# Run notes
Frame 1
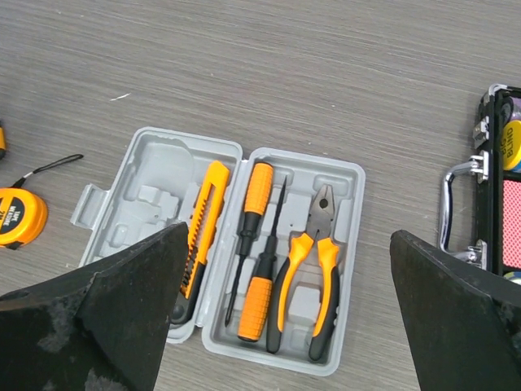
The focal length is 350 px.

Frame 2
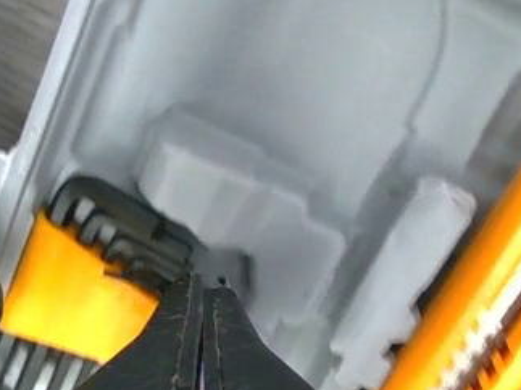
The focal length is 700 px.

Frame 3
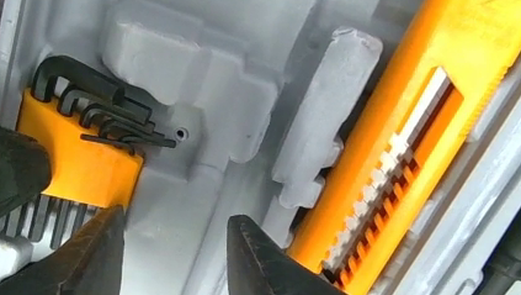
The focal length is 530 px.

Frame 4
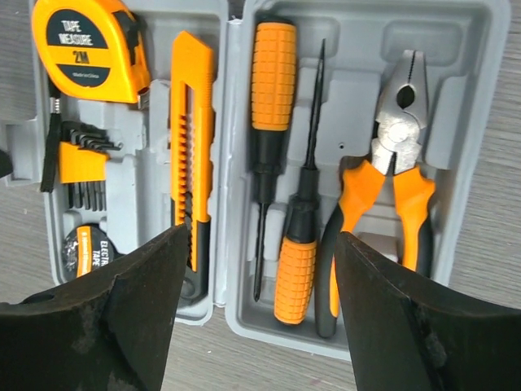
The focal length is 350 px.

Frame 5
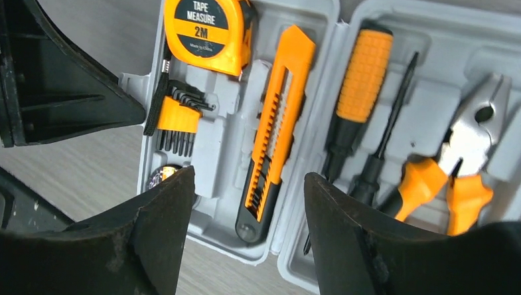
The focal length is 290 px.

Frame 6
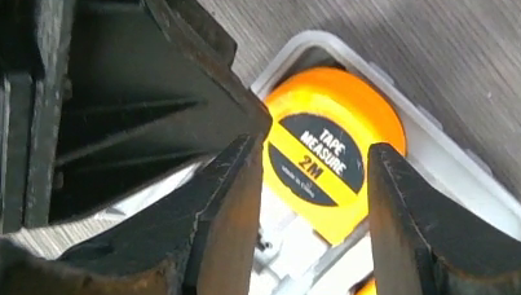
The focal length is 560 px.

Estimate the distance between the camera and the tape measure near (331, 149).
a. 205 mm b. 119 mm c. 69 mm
a

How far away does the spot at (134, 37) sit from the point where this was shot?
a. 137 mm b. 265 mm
a

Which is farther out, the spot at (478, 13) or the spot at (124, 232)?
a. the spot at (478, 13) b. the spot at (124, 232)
a

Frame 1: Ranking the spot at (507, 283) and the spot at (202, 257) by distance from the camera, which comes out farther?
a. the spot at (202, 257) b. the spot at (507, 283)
a

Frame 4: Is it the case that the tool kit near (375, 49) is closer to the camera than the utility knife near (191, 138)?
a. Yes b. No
a

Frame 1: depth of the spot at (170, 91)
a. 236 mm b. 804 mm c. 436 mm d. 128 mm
c

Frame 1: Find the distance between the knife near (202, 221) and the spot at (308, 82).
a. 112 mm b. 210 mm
b

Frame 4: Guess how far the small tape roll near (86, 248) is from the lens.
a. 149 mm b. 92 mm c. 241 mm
c

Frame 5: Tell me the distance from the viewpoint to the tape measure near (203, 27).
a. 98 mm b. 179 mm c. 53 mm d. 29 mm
b

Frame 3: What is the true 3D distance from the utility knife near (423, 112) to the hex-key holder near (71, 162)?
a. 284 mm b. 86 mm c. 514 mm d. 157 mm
b

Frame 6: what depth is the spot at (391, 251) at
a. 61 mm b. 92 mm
b

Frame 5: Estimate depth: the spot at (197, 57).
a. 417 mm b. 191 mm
b

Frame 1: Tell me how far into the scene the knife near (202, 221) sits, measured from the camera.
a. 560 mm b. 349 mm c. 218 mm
b

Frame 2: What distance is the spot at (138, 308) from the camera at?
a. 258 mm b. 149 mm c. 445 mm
b

